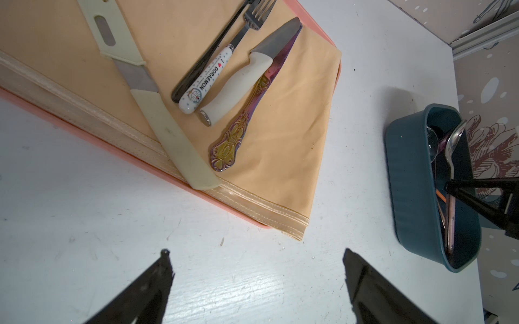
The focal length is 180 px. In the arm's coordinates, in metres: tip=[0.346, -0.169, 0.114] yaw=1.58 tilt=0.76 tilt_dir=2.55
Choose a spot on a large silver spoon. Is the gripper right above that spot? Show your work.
Large silver spoon: pixel (453, 146)
Spot straight below the gripper: (211, 225)
Gap right in the picture ≈ 0.407 m
Gap up in the picture ≈ 0.098 m
Picture right, in the arm's axes = (cos(yaw), sin(yaw)) = (cos(1.58), sin(1.58)) = (-0.009, 1.000)
Picture up, in the arm's axes = (-sin(yaw), cos(yaw)) = (-1.000, -0.009)
Move = gap right · picture right + gap up · picture up = 0.407 · (-0.009, 1.000) + 0.098 · (-1.000, -0.009) = (-0.102, 0.406) m
Goal = tip + move = (0.346, -0.169) + (-0.102, 0.406) = (0.244, 0.237) m
Distance to move = √((-0.102)² + 0.406²) = 0.419 m
Lined up (within 0.02 m)? 0.419 ≥ 0.02, so no
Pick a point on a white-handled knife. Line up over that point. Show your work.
White-handled knife: pixel (238, 84)
Spot straight below the gripper: (211, 225)
Gap right in the picture ≈ 0.018 m
Gap up in the picture ≈ 0.134 m
Picture right, in the arm's axes = (cos(yaw), sin(yaw)) = (cos(1.58), sin(1.58)) = (-0.009, 1.000)
Picture up, in the arm's axes = (-sin(yaw), cos(yaw)) = (-1.000, -0.009)
Move = gap right · picture right + gap up · picture up = 0.018 · (-0.009, 1.000) + 0.134 · (-1.000, -0.009) = (-0.134, 0.017) m
Goal = tip + move = (0.346, -0.169) + (-0.134, 0.017) = (0.212, -0.152) m
Distance to move = √((-0.134)² + 0.017²) = 0.135 m
Lined up to begin with (within 0.02 m)? 0.135 ≥ 0.02, so no
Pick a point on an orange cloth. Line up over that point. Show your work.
Orange cloth: pixel (295, 117)
Spot straight below the gripper: (211, 225)
Gap right in the picture ≈ 0.098 m
Gap up in the picture ≈ 0.116 m
Picture right, in the arm's axes = (cos(yaw), sin(yaw)) = (cos(1.58), sin(1.58)) = (-0.009, 1.000)
Picture up, in the arm's axes = (-sin(yaw), cos(yaw)) = (-1.000, -0.009)
Move = gap right · picture right + gap up · picture up = 0.098 · (-0.009, 1.000) + 0.116 · (-1.000, -0.009) = (-0.117, 0.097) m
Goal = tip + move = (0.346, -0.169) + (-0.117, 0.097) = (0.229, -0.072) m
Distance to move = √((-0.117)² + 0.097²) = 0.152 m
Lined up to begin with (within 0.02 m)? 0.152 ≥ 0.02, so no
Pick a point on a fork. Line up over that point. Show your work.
Fork: pixel (249, 24)
Spot straight below the gripper: (211, 225)
Gap right in the picture ≈ 0.035 m
Gap up in the picture ≈ 0.213 m
Picture right, in the arm's axes = (cos(yaw), sin(yaw)) = (cos(1.58), sin(1.58)) = (-0.009, 1.000)
Picture up, in the arm's axes = (-sin(yaw), cos(yaw)) = (-1.000, -0.009)
Move = gap right · picture right + gap up · picture up = 0.035 · (-0.009, 1.000) + 0.213 · (-1.000, -0.009) = (-0.213, 0.033) m
Goal = tip + move = (0.346, -0.169) + (-0.213, 0.033) = (0.133, -0.136) m
Distance to move = √((-0.213)² + 0.033²) = 0.216 m
Lined up to begin with (within 0.02 m)? 0.216 ≥ 0.02, so no
